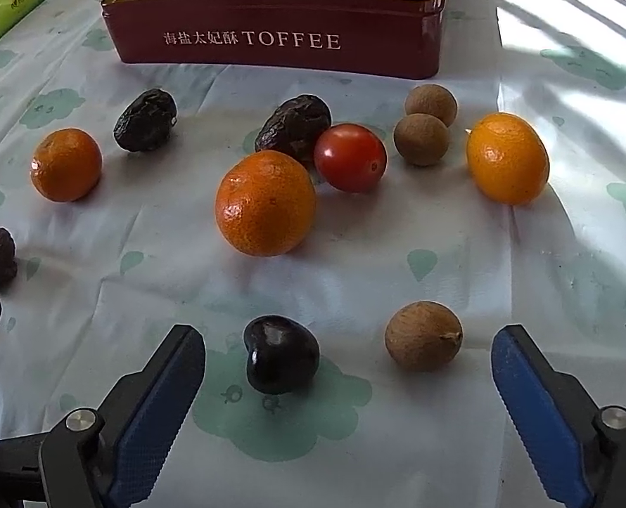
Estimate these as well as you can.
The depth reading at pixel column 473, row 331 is 15 centimeters.
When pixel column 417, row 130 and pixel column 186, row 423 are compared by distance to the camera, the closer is pixel column 186, row 423.
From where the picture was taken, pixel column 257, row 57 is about 25 centimeters away.
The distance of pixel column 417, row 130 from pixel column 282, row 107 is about 6 centimeters.
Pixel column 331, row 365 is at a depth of 15 centimeters.
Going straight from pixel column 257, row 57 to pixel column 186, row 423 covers 21 centimeters.
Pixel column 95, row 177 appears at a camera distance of 21 centimeters.
